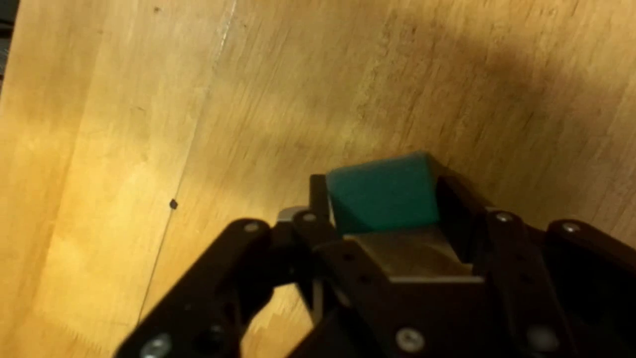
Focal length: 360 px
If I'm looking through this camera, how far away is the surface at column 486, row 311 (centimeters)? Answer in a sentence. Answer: The camera is separated from the surface at column 486, row 311 by 8.2 cm.
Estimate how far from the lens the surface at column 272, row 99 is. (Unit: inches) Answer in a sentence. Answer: The camera sees the surface at column 272, row 99 at a depth of 8.1 in.
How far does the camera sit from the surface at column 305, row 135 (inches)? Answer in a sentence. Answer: In camera coordinates, the surface at column 305, row 135 has a depth of 7.9 in.
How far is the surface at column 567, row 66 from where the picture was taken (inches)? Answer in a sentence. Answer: The camera sees the surface at column 567, row 66 at a depth of 6.5 in.
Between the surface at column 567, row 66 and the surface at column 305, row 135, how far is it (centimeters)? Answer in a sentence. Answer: Measured in 3D, the distance from the surface at column 305, row 135 to the surface at column 567, row 66 is 12.7 cm.
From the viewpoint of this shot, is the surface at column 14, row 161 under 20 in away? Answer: yes
